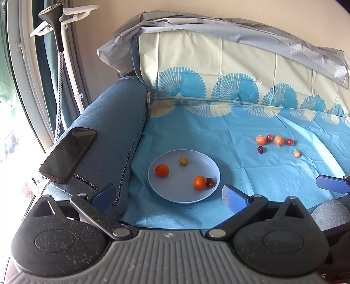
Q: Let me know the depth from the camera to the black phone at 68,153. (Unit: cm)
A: 29 cm.
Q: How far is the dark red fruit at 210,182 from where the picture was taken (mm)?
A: 413 mm.
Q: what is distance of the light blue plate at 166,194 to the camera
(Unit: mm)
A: 400 mm.
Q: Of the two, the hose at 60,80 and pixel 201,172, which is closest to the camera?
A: Pixel 201,172.
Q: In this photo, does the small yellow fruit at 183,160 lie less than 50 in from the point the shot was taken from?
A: Yep.
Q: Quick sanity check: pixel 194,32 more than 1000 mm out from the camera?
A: Nope.
